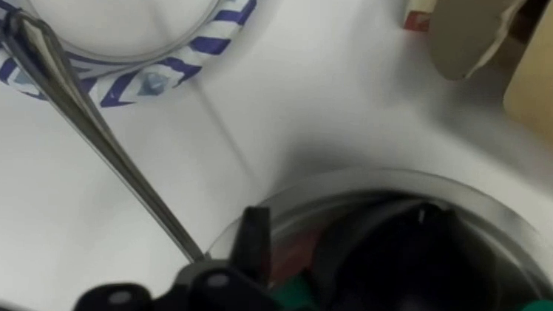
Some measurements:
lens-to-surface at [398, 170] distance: 19 cm.
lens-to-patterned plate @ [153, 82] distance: 22 cm.
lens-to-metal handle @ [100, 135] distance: 18 cm.
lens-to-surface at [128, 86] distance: 22 cm.
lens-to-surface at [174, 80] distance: 22 cm.
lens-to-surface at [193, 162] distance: 26 cm.
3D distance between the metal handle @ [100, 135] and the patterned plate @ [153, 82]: 5 cm.
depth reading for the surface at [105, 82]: 23 cm.
